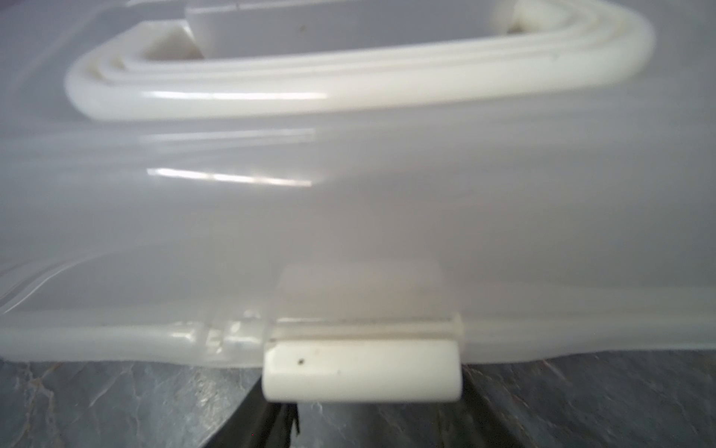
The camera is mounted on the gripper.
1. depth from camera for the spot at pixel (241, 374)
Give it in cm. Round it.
14 cm
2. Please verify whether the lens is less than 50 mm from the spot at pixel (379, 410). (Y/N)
N
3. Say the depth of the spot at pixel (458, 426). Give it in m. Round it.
0.07 m
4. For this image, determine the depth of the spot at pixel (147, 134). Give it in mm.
53 mm
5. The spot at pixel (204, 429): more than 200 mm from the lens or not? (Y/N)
N
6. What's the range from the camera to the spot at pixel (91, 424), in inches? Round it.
5 in
